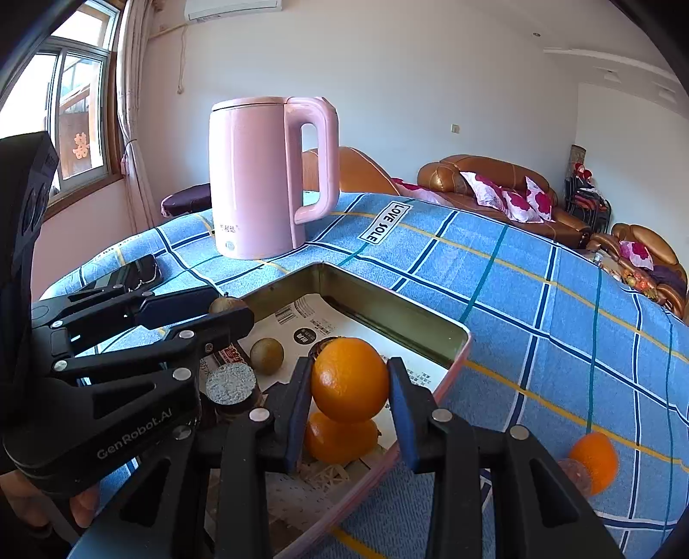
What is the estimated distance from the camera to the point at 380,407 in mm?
104

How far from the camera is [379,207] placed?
15.01 inches

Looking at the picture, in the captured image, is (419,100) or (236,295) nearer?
(236,295)

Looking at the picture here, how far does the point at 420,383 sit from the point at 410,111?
8.256 feet

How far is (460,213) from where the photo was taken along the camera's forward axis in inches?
13.50

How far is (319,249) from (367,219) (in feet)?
0.275

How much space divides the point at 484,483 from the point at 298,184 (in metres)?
0.360

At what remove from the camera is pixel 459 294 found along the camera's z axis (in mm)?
262

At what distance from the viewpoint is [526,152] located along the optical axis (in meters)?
2.341

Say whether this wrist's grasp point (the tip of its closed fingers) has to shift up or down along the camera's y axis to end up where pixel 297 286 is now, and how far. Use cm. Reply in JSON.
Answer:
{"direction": "up", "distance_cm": 4.5}

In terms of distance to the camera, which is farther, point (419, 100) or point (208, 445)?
point (419, 100)

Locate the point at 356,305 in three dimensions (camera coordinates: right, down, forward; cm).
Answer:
(0.8, 0.9, 23.5)

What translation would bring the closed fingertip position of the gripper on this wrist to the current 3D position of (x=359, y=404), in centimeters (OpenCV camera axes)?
(0.4, 0.7, -2.9)

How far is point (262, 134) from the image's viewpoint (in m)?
0.256

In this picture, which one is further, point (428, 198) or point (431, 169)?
point (431, 169)

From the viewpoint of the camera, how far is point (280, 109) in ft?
0.807

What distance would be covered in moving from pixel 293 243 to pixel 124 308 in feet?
0.861

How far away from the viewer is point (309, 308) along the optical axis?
0.796 feet

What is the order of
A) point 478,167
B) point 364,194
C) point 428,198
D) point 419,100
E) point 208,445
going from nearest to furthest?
1. point 208,445
2. point 364,194
3. point 428,198
4. point 419,100
5. point 478,167

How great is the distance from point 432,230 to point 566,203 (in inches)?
154.50

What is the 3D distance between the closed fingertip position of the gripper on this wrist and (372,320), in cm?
10.4

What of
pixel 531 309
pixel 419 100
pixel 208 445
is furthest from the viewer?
pixel 419 100

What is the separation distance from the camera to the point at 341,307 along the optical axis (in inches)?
9.75

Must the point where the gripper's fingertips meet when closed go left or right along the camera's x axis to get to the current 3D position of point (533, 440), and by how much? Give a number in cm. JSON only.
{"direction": "right", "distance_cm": 5.5}

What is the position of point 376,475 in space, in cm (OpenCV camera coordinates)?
(1.2, 7.7, 9.4)

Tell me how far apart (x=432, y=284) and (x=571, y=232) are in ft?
9.641

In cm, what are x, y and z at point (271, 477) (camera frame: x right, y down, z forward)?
(-4.4, 10.3, 12.0)
